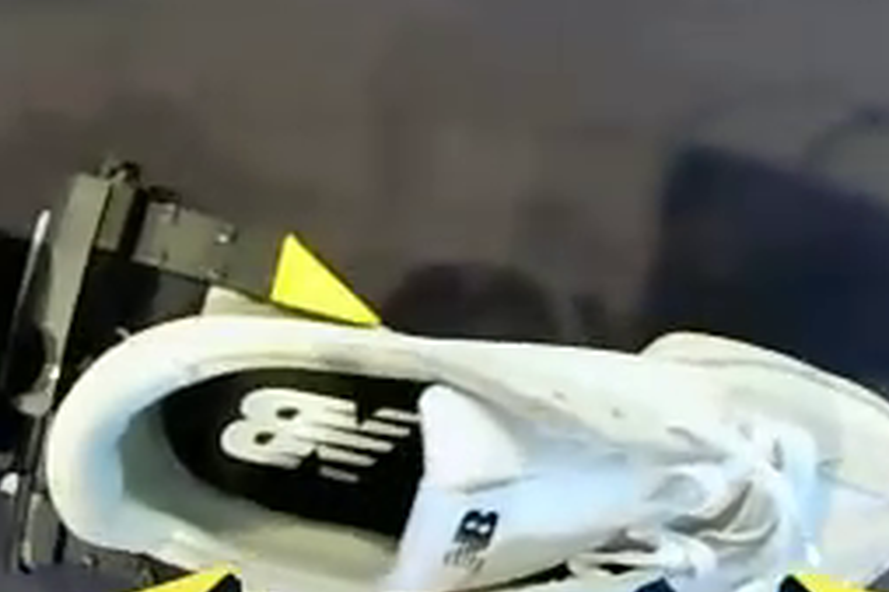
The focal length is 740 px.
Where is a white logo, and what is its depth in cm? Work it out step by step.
Position in the image: (281, 425)
Opposite edges: (239, 419), (394, 449)
Span in the image = √((394 - 239)² + (449 - 419)²) = 158 px
True span ≈ 4.9 cm
Depth = focal length · true span / span in the image = 740 · 4.9 / 158 = 22.9 cm
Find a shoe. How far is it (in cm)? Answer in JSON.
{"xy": [390, 478], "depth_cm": 22.5}
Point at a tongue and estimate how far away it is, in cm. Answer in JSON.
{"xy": [516, 502], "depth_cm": 16.2}
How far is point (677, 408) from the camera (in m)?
0.180
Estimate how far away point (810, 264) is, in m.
0.290
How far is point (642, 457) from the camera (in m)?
0.175
